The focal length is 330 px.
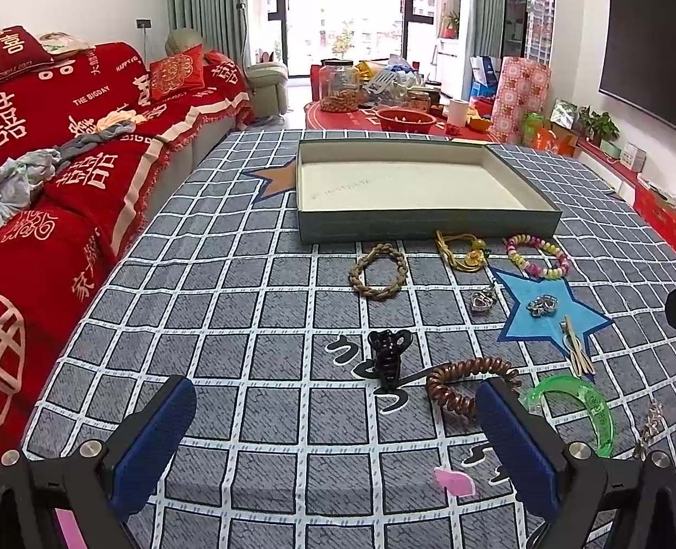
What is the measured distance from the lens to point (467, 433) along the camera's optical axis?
16.8cm

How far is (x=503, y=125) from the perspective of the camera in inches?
89.50

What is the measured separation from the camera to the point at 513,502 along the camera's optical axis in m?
0.131

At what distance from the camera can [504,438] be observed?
0.263ft

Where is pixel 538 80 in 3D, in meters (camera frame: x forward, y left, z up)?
(1.967, -1.595, 1.550)

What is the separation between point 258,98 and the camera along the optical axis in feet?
7.390

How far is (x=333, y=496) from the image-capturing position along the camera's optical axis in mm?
142

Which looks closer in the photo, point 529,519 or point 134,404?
point 529,519

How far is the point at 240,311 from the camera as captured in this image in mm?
243

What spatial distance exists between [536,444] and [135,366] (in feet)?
0.785

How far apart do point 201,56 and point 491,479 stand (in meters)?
2.502

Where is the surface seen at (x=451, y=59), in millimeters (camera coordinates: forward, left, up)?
(3414, -1436, 2728)

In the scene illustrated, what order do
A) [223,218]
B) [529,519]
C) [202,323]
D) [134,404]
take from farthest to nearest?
[223,218] > [202,323] > [134,404] > [529,519]

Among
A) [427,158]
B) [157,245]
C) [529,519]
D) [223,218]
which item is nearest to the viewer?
[529,519]

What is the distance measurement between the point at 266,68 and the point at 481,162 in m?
2.410

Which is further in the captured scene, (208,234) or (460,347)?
(208,234)

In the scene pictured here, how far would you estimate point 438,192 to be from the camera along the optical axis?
15.32 inches

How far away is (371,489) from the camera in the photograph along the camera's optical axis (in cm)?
14.5

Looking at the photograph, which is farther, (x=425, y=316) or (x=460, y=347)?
(x=425, y=316)

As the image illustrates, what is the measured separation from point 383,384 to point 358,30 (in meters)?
4.972

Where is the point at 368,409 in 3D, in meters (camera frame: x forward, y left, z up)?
(0.184, -0.018, -0.079)

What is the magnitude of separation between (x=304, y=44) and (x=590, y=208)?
4.747 meters

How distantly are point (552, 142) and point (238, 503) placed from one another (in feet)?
8.596
